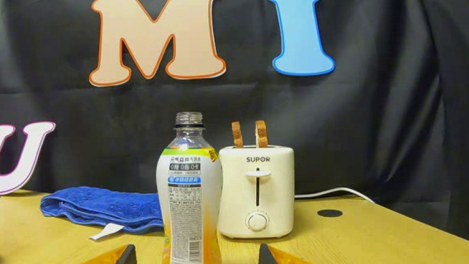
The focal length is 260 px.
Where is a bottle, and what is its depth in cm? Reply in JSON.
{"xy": [189, 176], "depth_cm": 22.3}
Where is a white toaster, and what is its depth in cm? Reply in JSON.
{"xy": [255, 215], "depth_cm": 38.6}
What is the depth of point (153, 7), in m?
0.69
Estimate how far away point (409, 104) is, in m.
0.55
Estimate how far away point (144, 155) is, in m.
0.72
